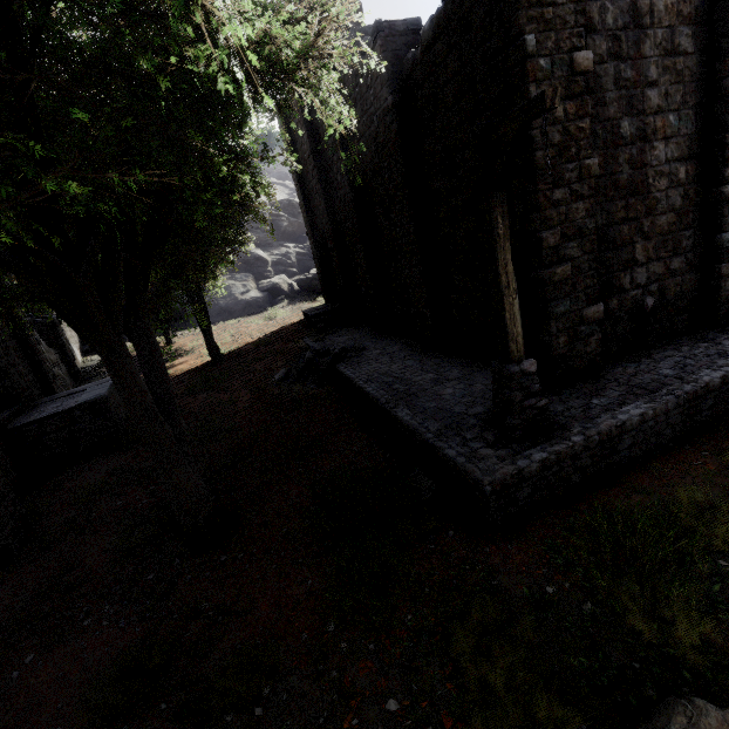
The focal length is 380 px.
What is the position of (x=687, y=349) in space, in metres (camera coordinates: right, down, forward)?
(6.91, -0.31, 7.98)

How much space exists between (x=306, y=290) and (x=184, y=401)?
20.2 m

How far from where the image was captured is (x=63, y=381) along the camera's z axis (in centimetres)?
1740

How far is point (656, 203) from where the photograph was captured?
777 cm

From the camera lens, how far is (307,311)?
23.3 meters

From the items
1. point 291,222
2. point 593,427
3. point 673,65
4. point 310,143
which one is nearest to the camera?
point 593,427

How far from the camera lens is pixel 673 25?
6977 millimetres

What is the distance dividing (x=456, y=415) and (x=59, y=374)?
1805cm

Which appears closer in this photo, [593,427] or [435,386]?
[593,427]

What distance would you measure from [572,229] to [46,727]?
10.2 m

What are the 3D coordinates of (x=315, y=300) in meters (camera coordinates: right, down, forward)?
(-3.90, -5.10, 29.98)

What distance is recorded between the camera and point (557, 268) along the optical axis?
6904 mm

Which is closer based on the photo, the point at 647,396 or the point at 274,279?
the point at 647,396

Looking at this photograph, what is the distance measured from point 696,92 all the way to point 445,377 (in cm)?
777

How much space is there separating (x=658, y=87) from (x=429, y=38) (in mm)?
4867

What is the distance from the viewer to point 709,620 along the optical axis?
3.59m

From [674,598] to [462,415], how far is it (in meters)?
4.12

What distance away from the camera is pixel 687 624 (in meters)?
3.78

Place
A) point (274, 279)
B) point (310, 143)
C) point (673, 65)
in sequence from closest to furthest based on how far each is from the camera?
point (673, 65) → point (310, 143) → point (274, 279)

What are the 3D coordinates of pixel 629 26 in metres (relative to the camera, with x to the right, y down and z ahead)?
(4.79, -6.10, 6.69)

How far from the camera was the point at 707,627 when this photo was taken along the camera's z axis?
3586mm

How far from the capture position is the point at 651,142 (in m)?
7.39

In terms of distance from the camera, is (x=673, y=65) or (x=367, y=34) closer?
(x=673, y=65)
